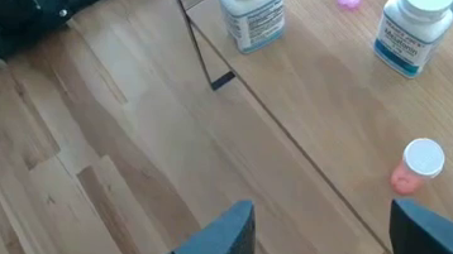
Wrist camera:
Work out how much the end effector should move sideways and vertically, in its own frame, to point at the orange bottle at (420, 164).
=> right by 7.7 centimeters, down by 5.2 centimeters
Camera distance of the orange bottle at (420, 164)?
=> 27.4 centimeters
